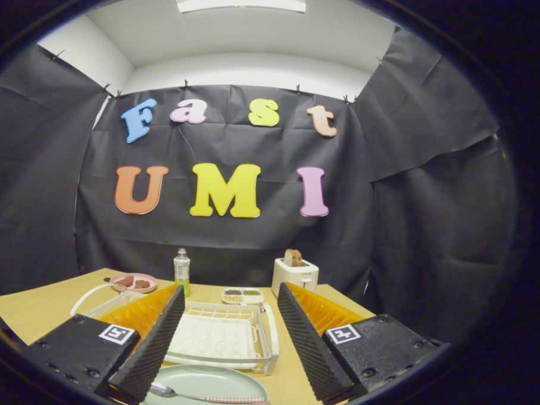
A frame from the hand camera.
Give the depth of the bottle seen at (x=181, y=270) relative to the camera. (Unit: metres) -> Roughly 0.600 m.
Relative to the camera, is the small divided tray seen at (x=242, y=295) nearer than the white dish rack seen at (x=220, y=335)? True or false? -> False.
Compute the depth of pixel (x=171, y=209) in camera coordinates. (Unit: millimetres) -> Roughly 834 mm.
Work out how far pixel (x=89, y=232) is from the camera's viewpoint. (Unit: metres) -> Roughly 0.658 m.
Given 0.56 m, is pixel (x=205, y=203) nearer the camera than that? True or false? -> False.
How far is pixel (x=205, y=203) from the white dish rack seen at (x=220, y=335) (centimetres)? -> Roughly 67.9 cm.
